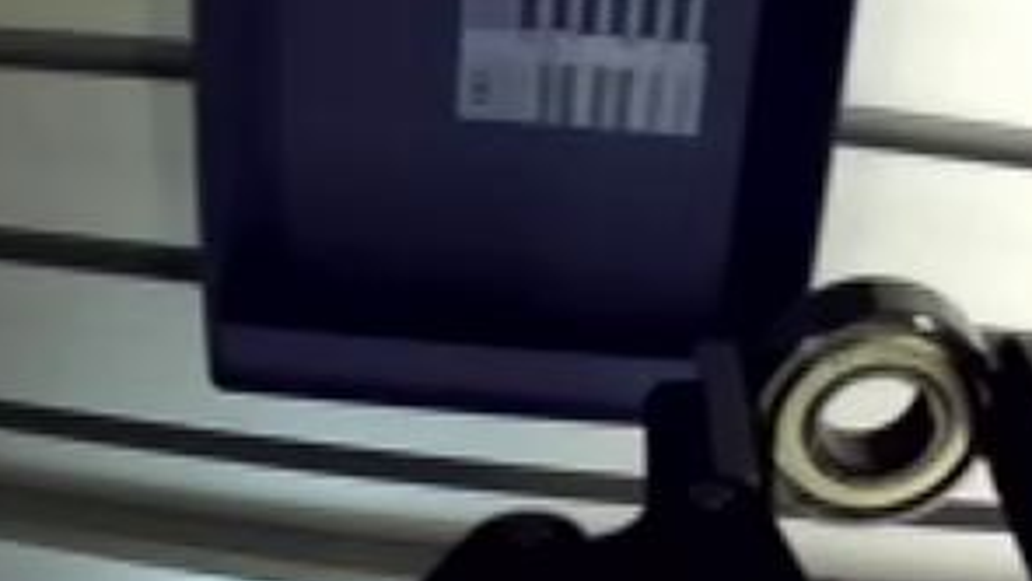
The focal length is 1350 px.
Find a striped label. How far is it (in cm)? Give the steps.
Position in the image: (578, 26)
Edge pixels: (464, 34), (705, 54)
Size in pixels = √((705 - 464)² + (54 - 34)²) = 242 px
Real size ≈ 4.9 cm
Depth = focal length × real size / size in pixels = 1350 × 4.9 / 242 = 27.3 cm
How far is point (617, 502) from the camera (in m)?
0.332
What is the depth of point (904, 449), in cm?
18.0
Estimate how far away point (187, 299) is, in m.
0.306
